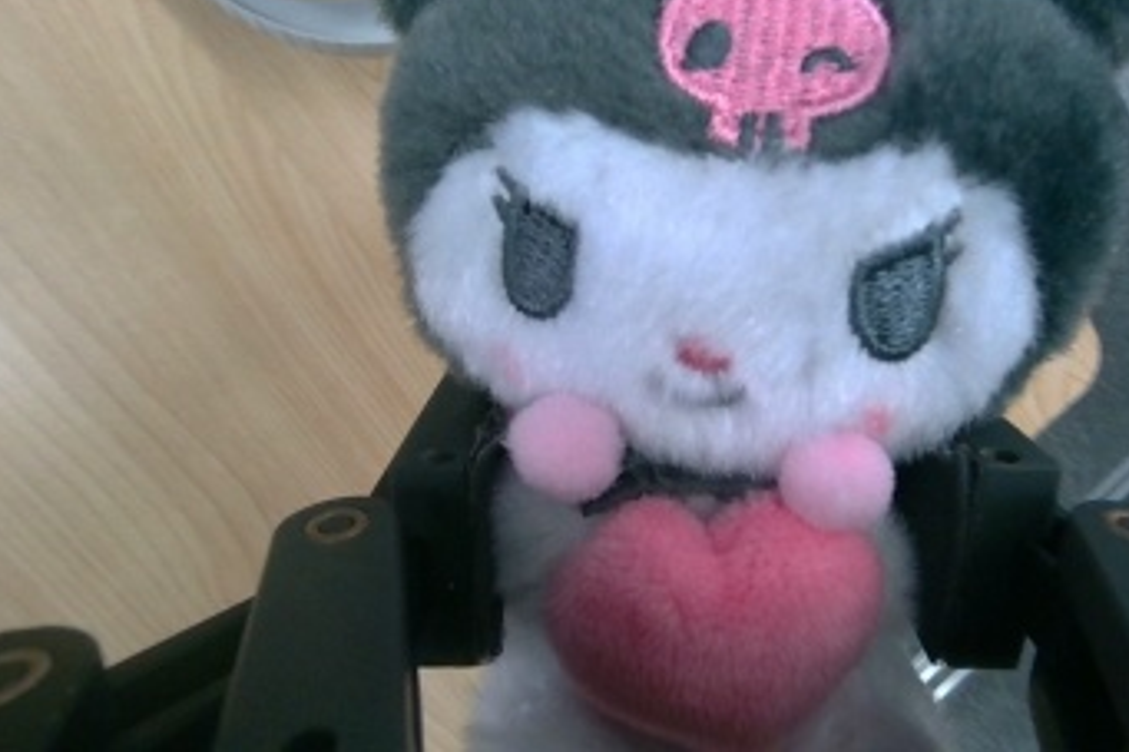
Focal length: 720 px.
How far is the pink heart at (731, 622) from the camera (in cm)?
7.2
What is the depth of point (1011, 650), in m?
0.08
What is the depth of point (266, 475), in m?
0.30
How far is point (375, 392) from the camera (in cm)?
30.4
